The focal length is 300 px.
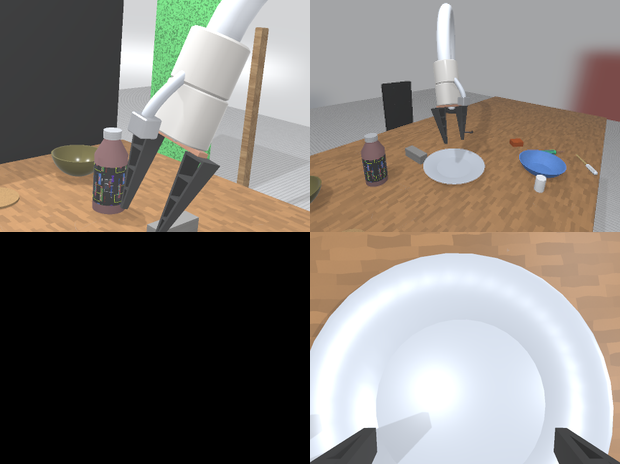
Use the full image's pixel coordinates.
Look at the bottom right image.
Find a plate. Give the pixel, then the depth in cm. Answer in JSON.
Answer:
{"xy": [455, 371], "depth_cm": 19.6}

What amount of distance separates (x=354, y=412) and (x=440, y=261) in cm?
10.6

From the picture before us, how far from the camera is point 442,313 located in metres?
0.198

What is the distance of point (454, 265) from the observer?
0.194 m

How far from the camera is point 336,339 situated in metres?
0.180

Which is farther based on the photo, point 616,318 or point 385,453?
point 616,318

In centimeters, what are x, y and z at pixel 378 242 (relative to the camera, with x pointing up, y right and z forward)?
(7.1, -5.8, 20.5)

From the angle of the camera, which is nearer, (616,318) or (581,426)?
(581,426)

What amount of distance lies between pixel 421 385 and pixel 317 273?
0.099 metres

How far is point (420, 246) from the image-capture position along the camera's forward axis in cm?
20.8

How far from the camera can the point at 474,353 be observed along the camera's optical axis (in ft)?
0.652

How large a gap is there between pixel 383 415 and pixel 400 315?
0.063m

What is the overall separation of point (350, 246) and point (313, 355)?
3.03 inches

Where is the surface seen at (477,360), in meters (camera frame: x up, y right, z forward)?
(-0.008, 0.008, 0.198)

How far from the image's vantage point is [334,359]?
179 millimetres

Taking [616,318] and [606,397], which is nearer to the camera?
[606,397]

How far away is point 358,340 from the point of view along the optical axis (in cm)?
18.4

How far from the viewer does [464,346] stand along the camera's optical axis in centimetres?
19.9
